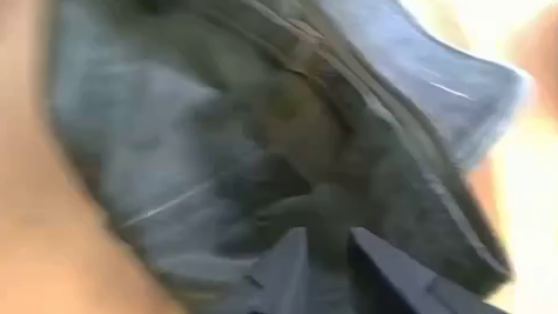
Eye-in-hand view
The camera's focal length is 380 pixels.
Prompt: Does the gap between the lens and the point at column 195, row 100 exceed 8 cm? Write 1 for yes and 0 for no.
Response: 1

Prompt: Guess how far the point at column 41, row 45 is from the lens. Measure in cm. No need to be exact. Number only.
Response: 19

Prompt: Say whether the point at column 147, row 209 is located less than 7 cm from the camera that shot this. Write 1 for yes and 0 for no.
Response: 0

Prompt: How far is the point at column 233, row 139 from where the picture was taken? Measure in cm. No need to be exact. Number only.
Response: 19

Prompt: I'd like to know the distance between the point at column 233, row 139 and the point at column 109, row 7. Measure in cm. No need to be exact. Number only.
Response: 10

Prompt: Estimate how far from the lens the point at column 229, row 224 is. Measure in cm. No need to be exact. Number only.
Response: 18

